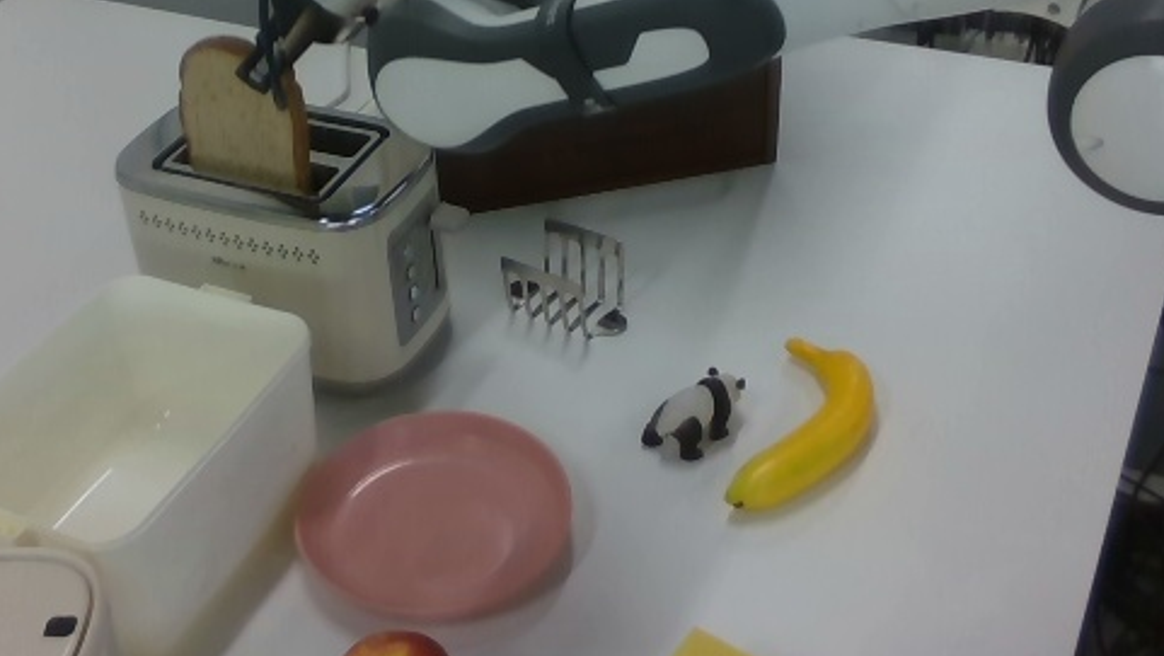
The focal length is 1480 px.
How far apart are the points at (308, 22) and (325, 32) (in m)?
0.014
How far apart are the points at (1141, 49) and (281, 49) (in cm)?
58.4
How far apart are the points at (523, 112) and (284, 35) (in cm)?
25.5
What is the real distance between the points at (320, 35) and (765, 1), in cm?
36.7
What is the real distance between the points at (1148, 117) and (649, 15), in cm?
24.1
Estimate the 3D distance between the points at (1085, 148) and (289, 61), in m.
0.589
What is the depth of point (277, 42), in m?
1.025
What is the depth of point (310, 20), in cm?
99.0
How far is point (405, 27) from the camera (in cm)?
82.9
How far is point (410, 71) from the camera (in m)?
0.828
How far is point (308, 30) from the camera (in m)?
1.000
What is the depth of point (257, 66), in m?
1.027
